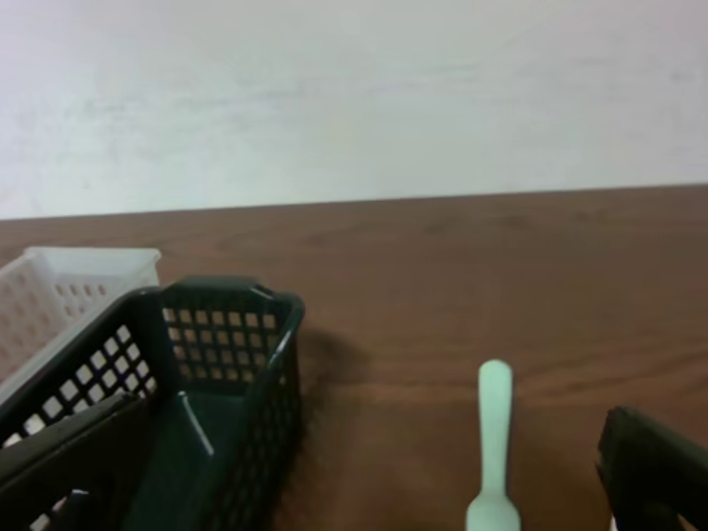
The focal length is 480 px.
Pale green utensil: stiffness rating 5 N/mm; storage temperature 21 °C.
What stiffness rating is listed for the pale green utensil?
The listed stiffness rating is 5 N/mm.
Not the pixel distance, the real one: how far is the point at (494, 441) from point (108, 158)?
22 inches
Of point (108, 158) and point (133, 304), which lies nearer to the camera?
point (133, 304)
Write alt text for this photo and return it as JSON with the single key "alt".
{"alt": "Dark green and white plastic baskets and a pale green utensil on a brown wooden surface, with black gripper parts at the edges."}
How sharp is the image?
Somewhat soft and blurry.
Tell me how far into the scene the point at (494, 441) sits, measured from the camera.
11 inches
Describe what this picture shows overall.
A brown wood-grain surface sits in front of a pale wall. On the left are a dark green plastic basket and a white one, and a pale mint-green utensil lies to the right of them. Black gripper parts show at the lower left and lower right edges.
